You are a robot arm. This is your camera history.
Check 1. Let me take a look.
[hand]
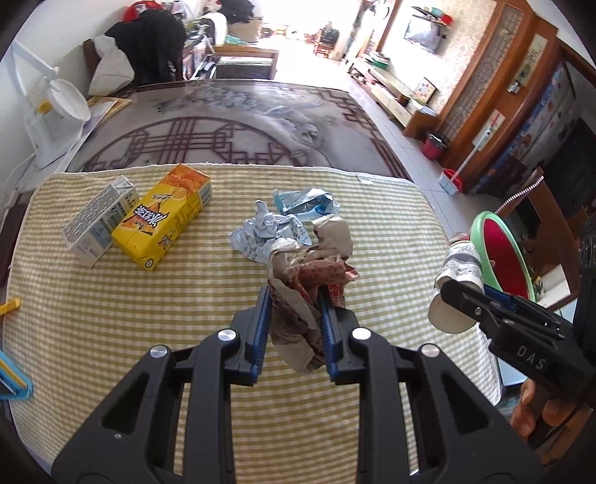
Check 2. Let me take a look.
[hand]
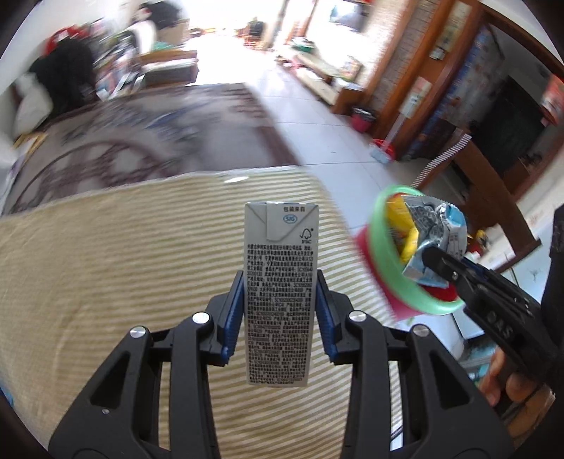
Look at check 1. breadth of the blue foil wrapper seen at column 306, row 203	4.2 cm
